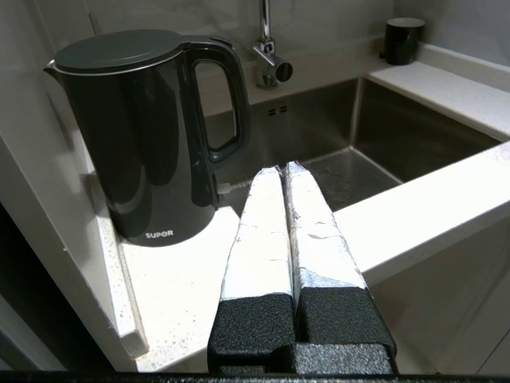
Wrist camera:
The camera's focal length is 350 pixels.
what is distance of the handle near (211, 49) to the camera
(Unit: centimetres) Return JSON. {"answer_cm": 34.2}
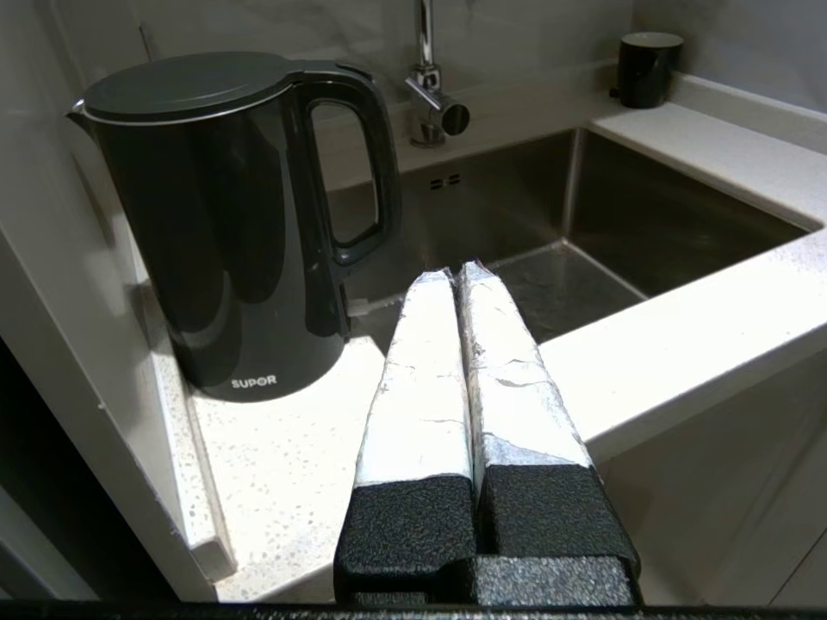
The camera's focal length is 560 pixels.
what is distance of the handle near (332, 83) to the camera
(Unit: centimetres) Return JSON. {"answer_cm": 34.3}
